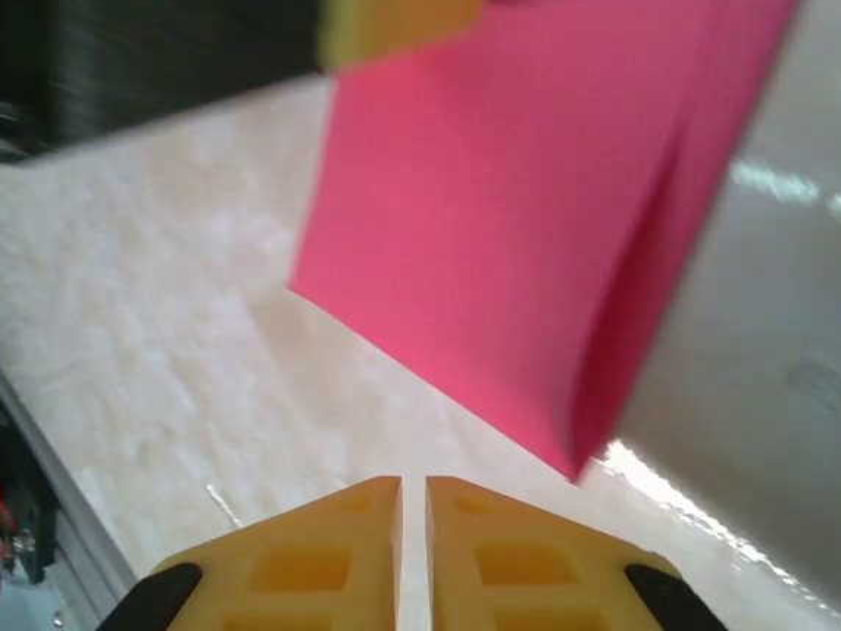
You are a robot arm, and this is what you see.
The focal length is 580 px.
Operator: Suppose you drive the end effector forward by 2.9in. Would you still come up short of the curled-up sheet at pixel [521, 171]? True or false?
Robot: False.
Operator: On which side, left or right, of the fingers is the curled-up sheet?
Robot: Aligning the TCP with the curled-up sheet requires a shift to the right.
